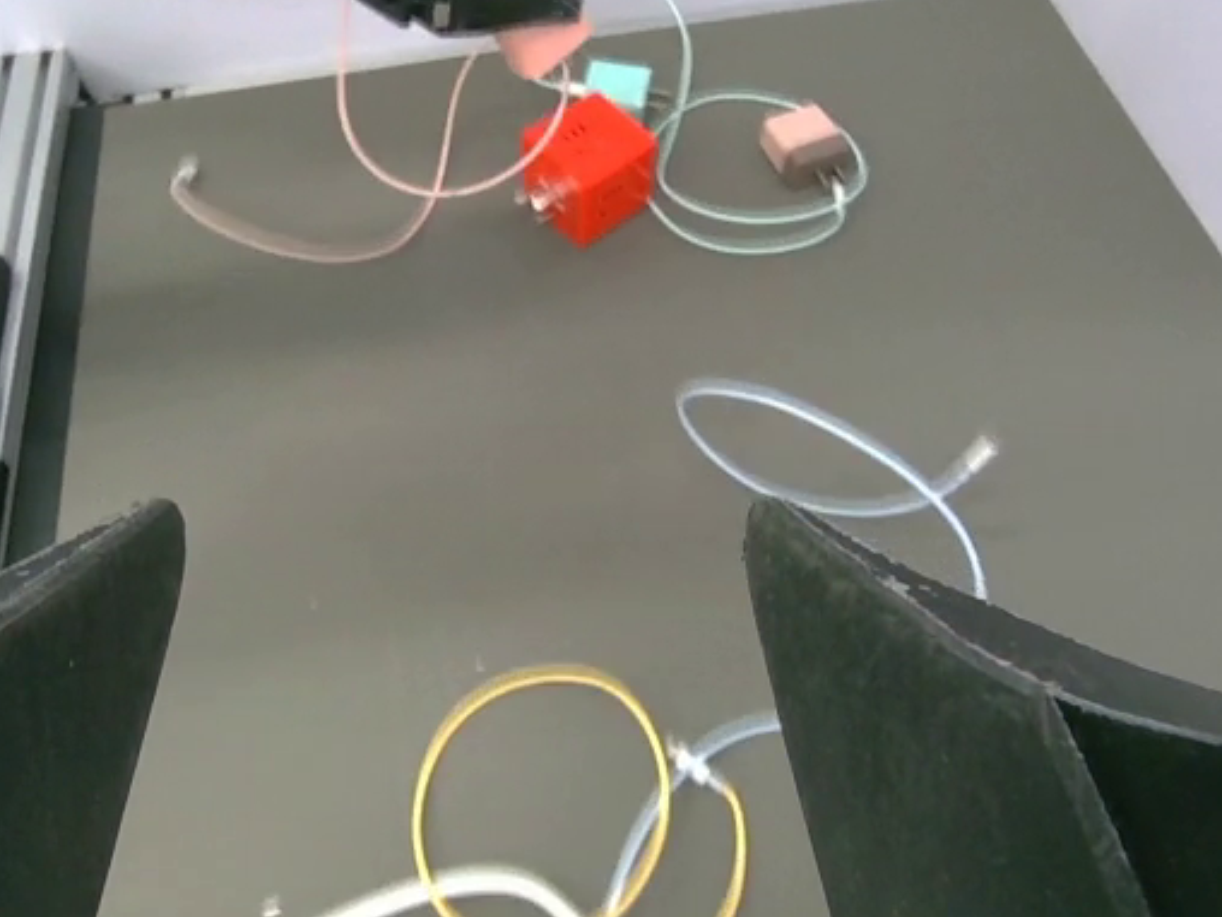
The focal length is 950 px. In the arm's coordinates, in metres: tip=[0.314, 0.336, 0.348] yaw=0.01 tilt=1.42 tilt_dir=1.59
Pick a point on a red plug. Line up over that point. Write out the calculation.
Red plug: at (590, 181)
Spot straight below the gripper: (498, 816)
Offset right in the picture ≈ 0.057 m
Offset up in the picture ≈ 0.331 m
Picture right, in the arm's axes = (cos(yaw), sin(yaw)) = (cos(0.01), sin(0.01)) = (1.000, 0.010)
Picture up, in the arm's axes = (-sin(yaw), cos(yaw)) = (-0.010, 1.000)
Move = offset right × picture right + offset up × picture up = 0.057 × (1.000, 0.010) + 0.331 × (-0.010, 1.000) = (0.054, 0.332) m
New position = tip + move = (0.314, 0.336) + (0.054, 0.332) = (0.368, 0.668) m
Distance to move = √(0.054² + 0.332²) = 0.336 m
Lined up before the move (within 0.02 m)? 0.336 ≥ 0.02, so no
